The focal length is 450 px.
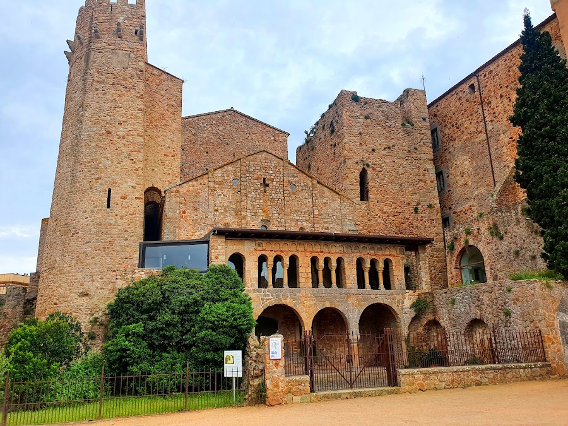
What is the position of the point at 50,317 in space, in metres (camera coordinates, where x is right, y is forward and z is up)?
(-10.21, 19.52, -4.57)

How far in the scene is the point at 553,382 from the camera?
1484cm

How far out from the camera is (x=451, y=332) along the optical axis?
21156 millimetres

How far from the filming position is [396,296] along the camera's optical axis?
23.1m

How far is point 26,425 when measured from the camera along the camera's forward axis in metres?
12.3

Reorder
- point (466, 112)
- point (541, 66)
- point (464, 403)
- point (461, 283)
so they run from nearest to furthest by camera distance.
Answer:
point (464, 403) < point (541, 66) < point (461, 283) < point (466, 112)

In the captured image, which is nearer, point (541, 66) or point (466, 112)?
point (541, 66)

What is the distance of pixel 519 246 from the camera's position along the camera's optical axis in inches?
810

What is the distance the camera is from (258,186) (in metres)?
24.7

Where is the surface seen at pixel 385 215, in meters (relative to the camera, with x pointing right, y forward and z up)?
(6.59, 29.08, -0.16)

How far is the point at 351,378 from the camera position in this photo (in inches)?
557

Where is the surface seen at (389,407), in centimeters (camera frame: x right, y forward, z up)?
(286, 1209, -526)

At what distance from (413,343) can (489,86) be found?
53.3 feet

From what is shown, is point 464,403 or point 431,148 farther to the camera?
point 431,148

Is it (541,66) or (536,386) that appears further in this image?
(541,66)

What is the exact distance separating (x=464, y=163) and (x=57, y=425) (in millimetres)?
26308

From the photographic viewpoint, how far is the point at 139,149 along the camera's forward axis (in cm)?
2311

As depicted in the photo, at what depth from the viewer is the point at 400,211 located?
1163 inches

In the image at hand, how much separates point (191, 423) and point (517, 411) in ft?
26.6

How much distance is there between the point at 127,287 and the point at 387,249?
13039mm

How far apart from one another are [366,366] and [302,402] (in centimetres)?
831

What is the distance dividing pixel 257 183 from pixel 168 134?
6.14 metres

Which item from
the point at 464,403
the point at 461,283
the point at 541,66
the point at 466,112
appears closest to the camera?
the point at 464,403
